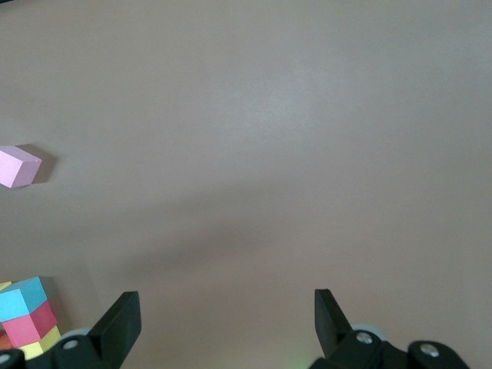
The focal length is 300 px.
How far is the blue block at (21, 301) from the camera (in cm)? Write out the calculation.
True size ≈ 7.1 cm
Edges: (15, 283), (25, 314)
Size in the image = sqrt((25 - 15)^2 + (314 - 283)^2) = 33 px
Depth = focal length * true size / size in the image = 300 * 7.1 / 33 = 64.5 cm
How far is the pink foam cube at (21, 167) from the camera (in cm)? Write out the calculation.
True size ≈ 7.4 cm
Edges: (21, 149), (21, 185)
Size in the image = 185 - 149 = 36 px
Depth = focal length * true size / size in the image = 300 * 7.4 / 36 = 61.7 cm
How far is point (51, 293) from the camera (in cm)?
66.3
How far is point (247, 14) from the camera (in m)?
0.593
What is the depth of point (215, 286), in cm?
66.9
